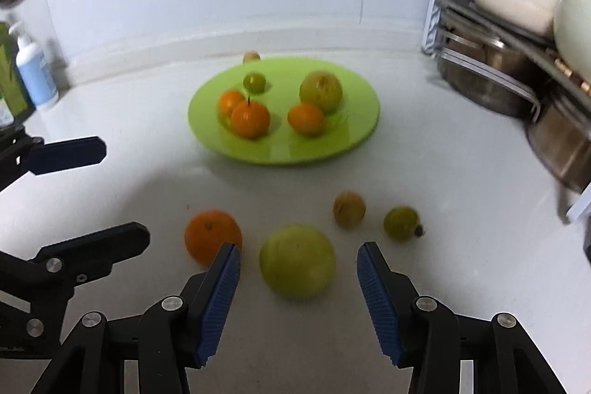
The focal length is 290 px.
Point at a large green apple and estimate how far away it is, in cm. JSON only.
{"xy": [297, 261], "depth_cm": 16.0}
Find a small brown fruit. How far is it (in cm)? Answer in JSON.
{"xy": [348, 208], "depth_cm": 20.9}
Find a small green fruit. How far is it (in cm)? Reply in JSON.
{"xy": [401, 221], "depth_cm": 20.0}
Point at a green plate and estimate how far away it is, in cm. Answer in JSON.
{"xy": [355, 130], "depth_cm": 28.0}
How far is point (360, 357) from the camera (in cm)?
15.1
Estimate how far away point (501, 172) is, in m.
0.263
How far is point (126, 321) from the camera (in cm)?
6.8
